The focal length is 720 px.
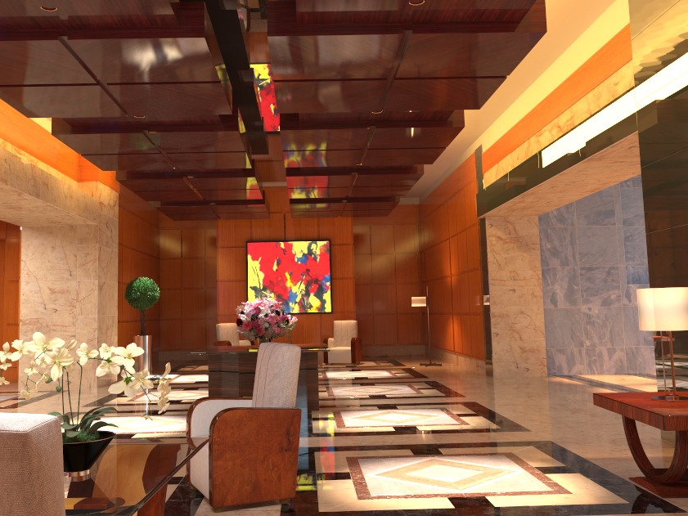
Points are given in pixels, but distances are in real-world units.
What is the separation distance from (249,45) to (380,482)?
510 centimetres

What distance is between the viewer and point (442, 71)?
6.47 meters

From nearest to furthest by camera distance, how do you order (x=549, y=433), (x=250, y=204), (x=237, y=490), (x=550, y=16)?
(x=237, y=490) < (x=549, y=433) < (x=550, y=16) < (x=250, y=204)

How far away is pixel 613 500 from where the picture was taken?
14.7ft

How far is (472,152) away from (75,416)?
8.31 metres

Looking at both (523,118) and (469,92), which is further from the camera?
(523,118)

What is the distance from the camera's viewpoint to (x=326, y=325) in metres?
17.0

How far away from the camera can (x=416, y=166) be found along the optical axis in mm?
11376

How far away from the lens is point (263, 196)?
14102 millimetres

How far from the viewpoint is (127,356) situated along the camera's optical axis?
3.10 meters

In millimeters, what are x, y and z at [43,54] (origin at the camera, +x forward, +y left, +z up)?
(5689, 2417, 1639)

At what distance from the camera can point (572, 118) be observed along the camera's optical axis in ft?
27.8

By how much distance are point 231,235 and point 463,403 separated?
921 centimetres

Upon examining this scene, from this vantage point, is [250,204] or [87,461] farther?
[250,204]

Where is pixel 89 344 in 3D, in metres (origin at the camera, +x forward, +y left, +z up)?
(12.04, 4.26, -1.45)

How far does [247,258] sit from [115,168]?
6935 millimetres

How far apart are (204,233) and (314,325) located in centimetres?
435

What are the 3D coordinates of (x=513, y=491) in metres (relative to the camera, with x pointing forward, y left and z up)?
(4.72, -1.07, -1.48)

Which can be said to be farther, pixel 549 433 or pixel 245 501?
pixel 549 433

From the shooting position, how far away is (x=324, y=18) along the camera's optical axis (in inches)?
214

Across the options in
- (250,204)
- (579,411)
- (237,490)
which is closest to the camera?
(237,490)

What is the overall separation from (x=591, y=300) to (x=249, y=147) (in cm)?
659

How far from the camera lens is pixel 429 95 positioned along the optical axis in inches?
283
